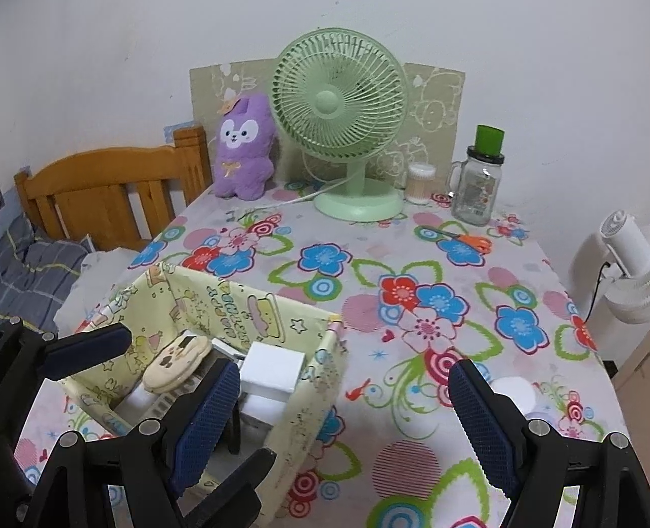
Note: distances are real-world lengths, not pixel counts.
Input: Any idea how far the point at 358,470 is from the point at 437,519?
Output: 8.0 cm
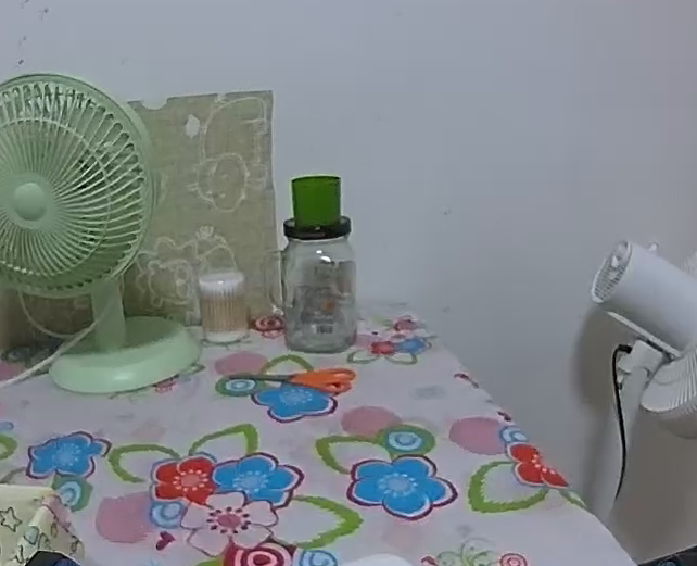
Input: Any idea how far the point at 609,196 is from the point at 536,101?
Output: 18.3 cm
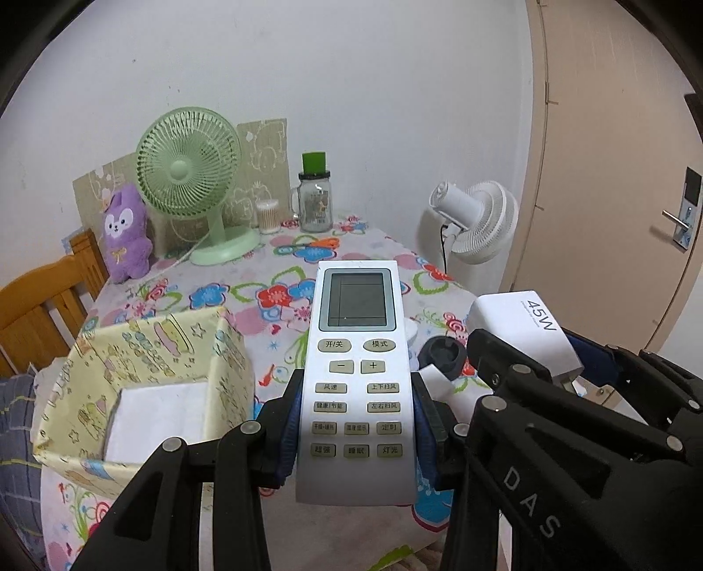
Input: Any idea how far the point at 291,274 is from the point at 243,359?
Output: 24.7 cm
